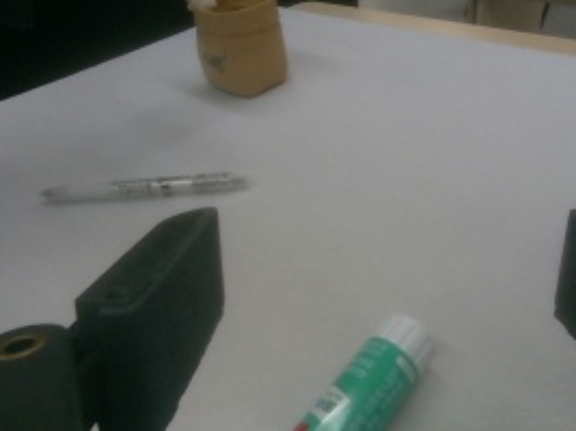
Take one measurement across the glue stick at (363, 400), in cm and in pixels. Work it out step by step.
Real span ≈ 2.4 cm
Edge pixels: (337, 379), (390, 423)
Apparent span = √((390 - 337)² + (423 - 379)²) = 69 px
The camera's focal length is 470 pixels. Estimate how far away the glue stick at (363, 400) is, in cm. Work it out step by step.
Distance = focal length × real span / apparent span = 470 × 2.4 / 69 = 16.3 cm
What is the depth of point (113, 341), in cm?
6.1
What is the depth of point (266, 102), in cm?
41.6
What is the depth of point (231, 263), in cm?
26.0
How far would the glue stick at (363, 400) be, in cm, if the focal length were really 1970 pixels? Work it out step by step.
Distance = focal length × real span / apparent span = 1970 × 2.4 / 69 = 68.5 cm
